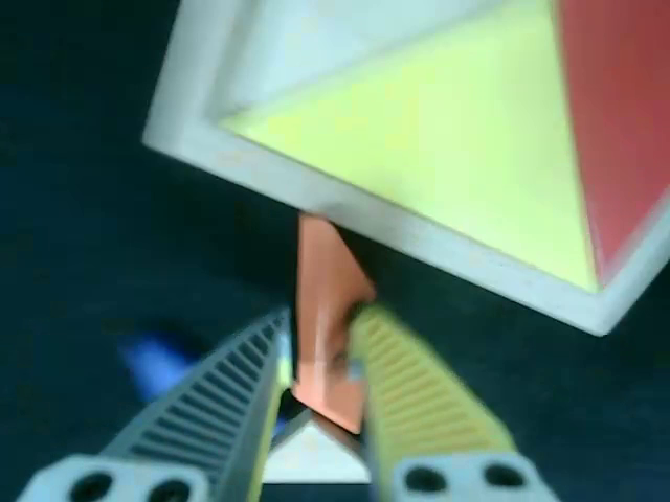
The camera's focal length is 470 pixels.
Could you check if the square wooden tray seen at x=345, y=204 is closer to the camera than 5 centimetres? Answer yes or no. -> No
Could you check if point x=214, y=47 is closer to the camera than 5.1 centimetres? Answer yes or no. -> No
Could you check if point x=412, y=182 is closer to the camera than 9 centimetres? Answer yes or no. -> No
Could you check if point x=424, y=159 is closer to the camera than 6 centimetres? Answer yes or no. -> No
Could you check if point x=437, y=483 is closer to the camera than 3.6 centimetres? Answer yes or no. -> No
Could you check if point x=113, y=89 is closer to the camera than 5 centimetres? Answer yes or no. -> No
